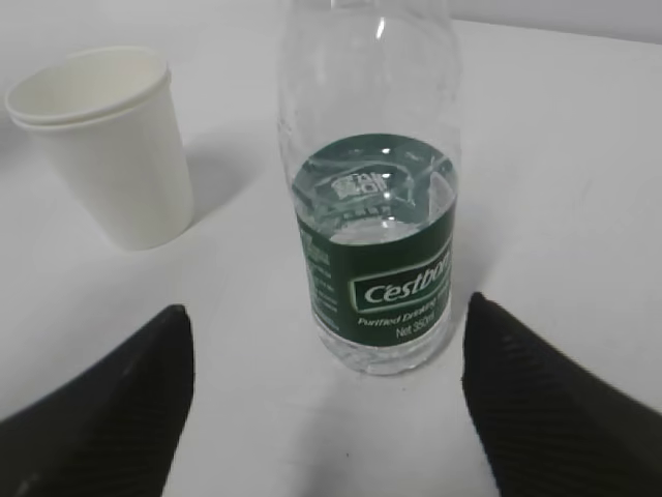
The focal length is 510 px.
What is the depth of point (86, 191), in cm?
24.6
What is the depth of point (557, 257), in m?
0.238
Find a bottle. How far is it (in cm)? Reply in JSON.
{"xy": [373, 206], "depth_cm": 14.5}
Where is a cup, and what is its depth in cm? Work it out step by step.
Pixel: (104, 144)
Edges: (68, 184), (171, 99)
Size in the image = √((171 - 68)² + (184 - 99)²) = 134 px
True size ≈ 6.3 cm
Distance from the camera = focal length · true size / size in the image = 510 · 6.3 / 134 = 24.0 cm
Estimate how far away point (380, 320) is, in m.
0.172
